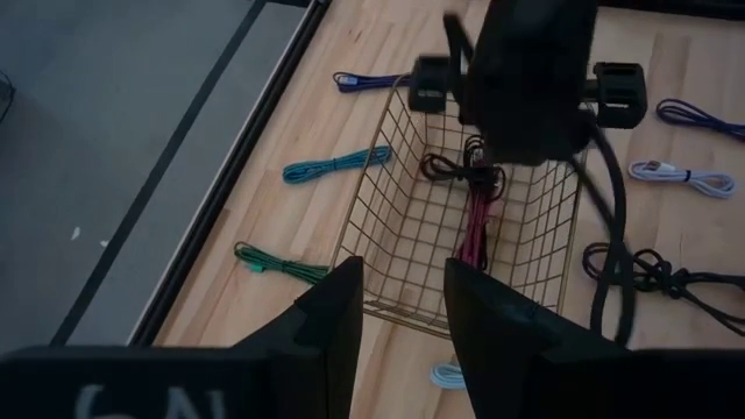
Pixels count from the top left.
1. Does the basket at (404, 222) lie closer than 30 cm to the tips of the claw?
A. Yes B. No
B. No
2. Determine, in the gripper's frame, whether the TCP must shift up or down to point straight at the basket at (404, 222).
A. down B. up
A. down
